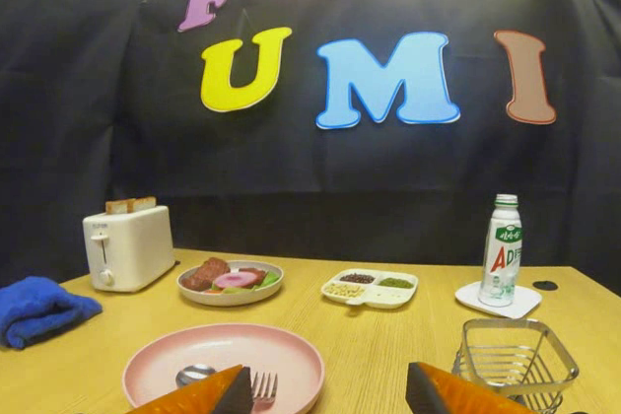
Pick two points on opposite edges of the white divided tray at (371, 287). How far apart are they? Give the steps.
True span ≈ 16.3 cm
Opposite edges: (324, 284), (415, 292)
Apparent span = √((415 − 324)² + (292 − 284)²) = 91 px
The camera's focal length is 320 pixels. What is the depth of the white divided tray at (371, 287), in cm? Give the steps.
Distance from the camera = focal length × true span / apparent span = 320 × 16.3 / 91 = 57.3 cm
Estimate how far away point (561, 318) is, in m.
0.397
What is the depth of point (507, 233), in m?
0.425
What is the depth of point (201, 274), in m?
0.588
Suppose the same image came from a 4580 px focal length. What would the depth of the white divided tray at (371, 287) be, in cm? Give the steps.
Distance from the camera = focal length × true span / apparent span = 4580 × 16.3 / 91 = 820.4 cm
